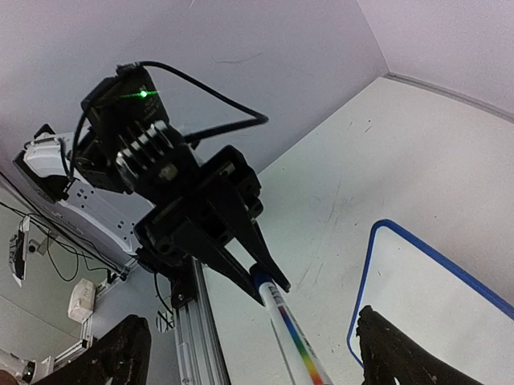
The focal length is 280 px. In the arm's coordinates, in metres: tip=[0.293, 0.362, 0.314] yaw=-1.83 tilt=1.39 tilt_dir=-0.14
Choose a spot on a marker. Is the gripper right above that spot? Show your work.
Marker: at (313, 373)
Where the gripper would land: (275, 341)
Gap right in the image ≈ 0.018 m
Gap up in the image ≈ -0.019 m
Image right, in the arm's axes = (cos(yaw), sin(yaw)) = (cos(-1.83), sin(-1.83)) = (-0.256, -0.967)
Image up, in the arm's axes = (-sin(yaw), cos(yaw)) = (0.967, -0.256)
Move = gap right * image right + gap up * image up = 0.018 * (-0.256, -0.967) + (-0.019) * (0.967, -0.256) = (-0.023, -0.013) m
New position = tip + move = (0.293, 0.362) + (-0.023, -0.013) = (0.270, 0.349) m
Distance to move = sqrt((-0.023)^2 + (-0.013)^2) = 0.026 m
Lined up (within 0.02 m)? 0.026 >= 0.02, so no
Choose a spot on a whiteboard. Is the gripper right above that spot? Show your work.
Whiteboard: at (452, 316)
Where the gripper would land: (275, 341)
Gap right in the image ≈ 0.087 m
Gap up in the image ≈ 0.021 m
Image right, in the arm's axes = (cos(yaw), sin(yaw)) = (cos(-1.83), sin(-1.83)) = (-0.256, -0.967)
Image up, in the arm's axes = (-sin(yaw), cos(yaw)) = (0.967, -0.256)
Move = gap right * image right + gap up * image up = 0.087 * (-0.256, -0.967) + 0.021 * (0.967, -0.256) = (-0.002, -0.090) m
New position = tip + move = (0.293, 0.362) + (-0.002, -0.090) = (0.291, 0.272) m
Distance to move = sqrt((-0.002)^2 + (-0.090)^2) = 0.090 m
Lined up (within 0.02 m)? 0.090 >= 0.02, so no
